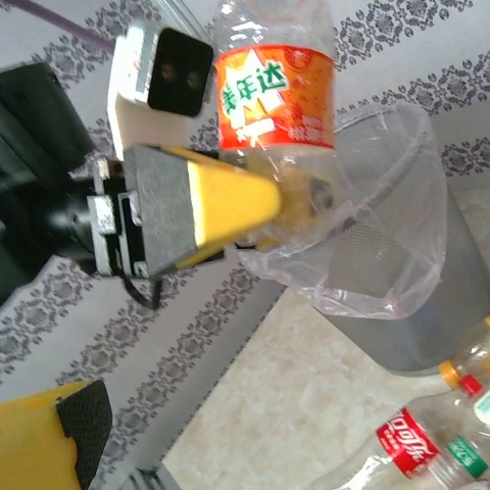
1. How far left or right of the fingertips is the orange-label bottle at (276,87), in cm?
Left by 1.2 cm
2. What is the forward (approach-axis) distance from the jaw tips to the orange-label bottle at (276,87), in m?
0.111 m
